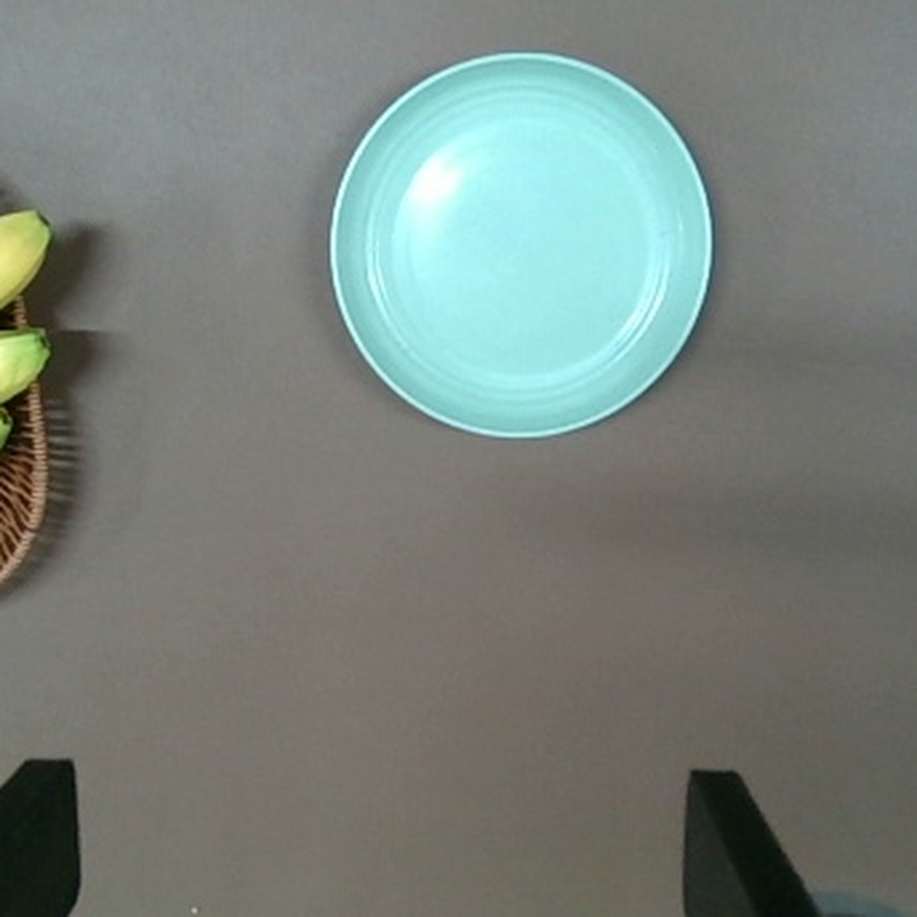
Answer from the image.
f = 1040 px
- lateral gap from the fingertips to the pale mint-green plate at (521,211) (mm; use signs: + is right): 49
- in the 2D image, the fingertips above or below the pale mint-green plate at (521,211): below
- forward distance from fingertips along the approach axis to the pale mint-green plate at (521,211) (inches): 15.9
